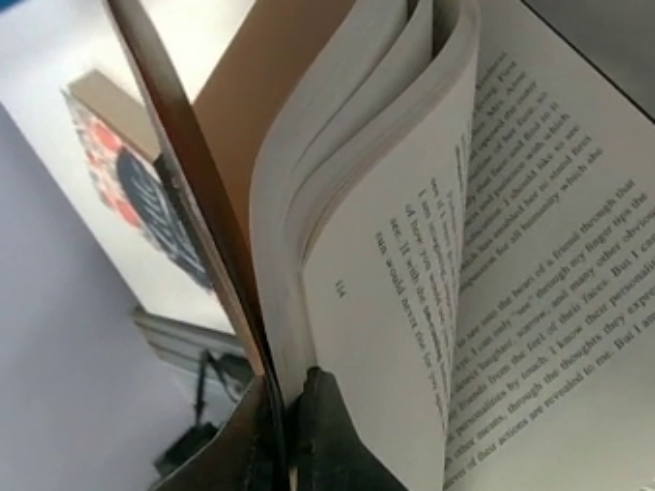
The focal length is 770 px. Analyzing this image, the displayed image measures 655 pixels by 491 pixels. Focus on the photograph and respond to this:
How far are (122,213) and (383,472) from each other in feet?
1.64

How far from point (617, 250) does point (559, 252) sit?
16 millimetres

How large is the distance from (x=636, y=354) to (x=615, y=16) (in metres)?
0.10

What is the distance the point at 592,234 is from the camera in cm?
21.3

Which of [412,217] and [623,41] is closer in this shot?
[412,217]

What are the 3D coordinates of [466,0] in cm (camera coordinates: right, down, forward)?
(3.9, -6.8, 21.7)

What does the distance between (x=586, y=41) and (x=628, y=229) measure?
0.07m

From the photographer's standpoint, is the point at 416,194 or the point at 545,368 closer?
the point at 416,194

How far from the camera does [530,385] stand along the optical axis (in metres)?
0.22

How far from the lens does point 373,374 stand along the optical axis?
17.3cm

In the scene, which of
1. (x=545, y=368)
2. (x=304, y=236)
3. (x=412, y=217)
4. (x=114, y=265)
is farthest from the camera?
(x=114, y=265)

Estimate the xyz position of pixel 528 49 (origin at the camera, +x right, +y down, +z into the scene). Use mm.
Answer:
(58, -56, 224)

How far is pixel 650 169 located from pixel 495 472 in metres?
0.10

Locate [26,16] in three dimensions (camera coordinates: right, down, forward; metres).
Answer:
(-0.209, -0.158, 0.535)

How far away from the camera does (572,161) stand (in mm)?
215

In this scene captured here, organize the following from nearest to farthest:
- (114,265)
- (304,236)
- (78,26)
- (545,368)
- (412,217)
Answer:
1. (304,236)
2. (412,217)
3. (545,368)
4. (78,26)
5. (114,265)

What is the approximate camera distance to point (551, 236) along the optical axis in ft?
0.71

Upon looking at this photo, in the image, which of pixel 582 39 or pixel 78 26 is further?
pixel 78 26

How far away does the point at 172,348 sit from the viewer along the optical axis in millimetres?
811

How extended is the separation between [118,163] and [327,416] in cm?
42.1

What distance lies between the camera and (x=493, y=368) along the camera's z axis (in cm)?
22.6

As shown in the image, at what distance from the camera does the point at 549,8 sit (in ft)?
0.80

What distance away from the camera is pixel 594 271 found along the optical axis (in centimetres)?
21.3
